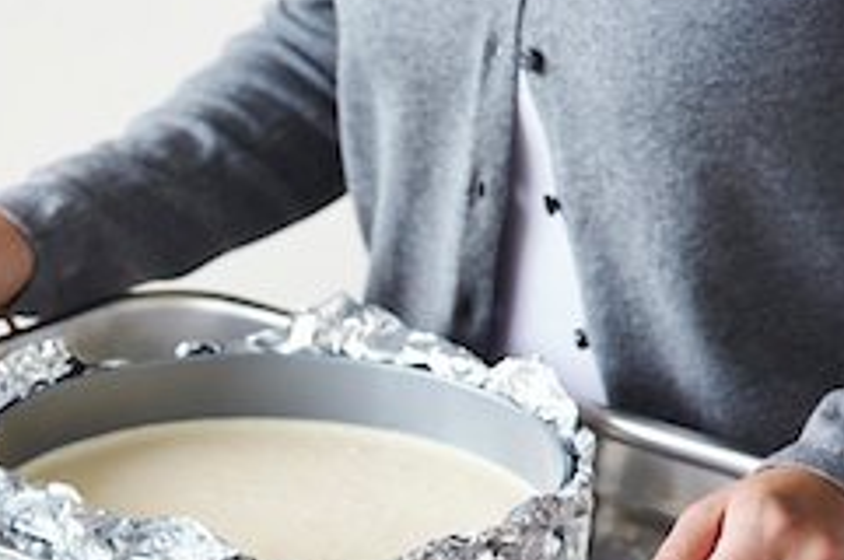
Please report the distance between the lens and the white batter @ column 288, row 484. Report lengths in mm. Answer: That's 1713 mm.
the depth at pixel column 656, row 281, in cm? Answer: Close to 183.4 cm.
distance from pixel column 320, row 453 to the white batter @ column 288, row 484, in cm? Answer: It's about 4.5 cm.
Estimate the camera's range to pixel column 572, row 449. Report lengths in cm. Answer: 167.6 cm from the camera.
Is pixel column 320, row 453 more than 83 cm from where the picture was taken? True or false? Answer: true
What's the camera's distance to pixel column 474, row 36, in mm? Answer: 1892 mm from the camera.
